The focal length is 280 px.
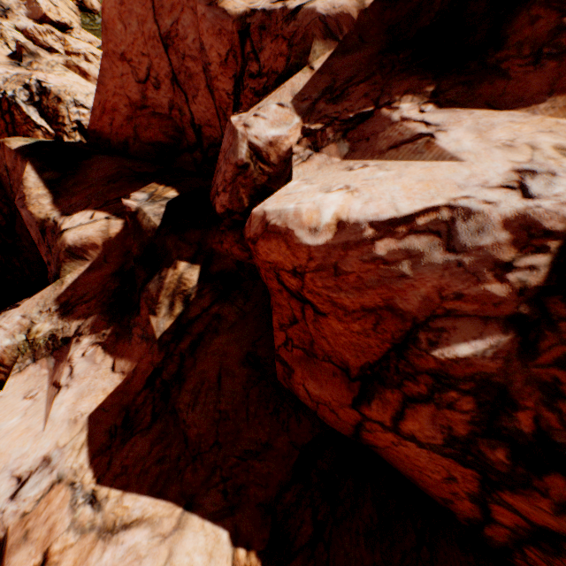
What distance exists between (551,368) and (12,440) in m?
15.5

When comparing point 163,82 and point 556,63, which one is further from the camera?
point 163,82

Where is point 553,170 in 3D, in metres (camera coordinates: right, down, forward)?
(5.90, -2.46, 6.18)

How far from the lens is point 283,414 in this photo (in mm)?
9000

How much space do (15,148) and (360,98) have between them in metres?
23.7

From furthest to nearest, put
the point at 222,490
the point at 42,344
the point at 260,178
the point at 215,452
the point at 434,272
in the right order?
the point at 42,344, the point at 260,178, the point at 215,452, the point at 222,490, the point at 434,272

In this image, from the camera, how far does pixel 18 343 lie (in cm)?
1373

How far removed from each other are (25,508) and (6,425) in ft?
12.9

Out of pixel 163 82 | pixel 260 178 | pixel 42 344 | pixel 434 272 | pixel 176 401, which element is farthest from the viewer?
pixel 163 82

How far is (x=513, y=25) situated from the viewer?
8.51 m

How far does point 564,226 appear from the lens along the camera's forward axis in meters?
5.26

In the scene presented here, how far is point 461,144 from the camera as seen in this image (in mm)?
7512

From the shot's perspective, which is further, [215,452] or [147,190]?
[147,190]

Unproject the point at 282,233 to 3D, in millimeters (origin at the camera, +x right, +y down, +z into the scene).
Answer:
(-11, -1223, 6926)

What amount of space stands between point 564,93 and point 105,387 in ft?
56.5

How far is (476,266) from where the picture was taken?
17.9 feet

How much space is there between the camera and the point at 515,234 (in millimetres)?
5410

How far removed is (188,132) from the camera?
19219 millimetres

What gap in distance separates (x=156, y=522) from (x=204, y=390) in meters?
3.46

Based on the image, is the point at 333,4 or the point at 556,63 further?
the point at 333,4

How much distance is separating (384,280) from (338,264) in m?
1.03

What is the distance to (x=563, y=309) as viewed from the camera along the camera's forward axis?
197 inches

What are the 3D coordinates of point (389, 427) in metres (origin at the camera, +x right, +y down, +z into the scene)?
(2.62, 3.55, 6.95)
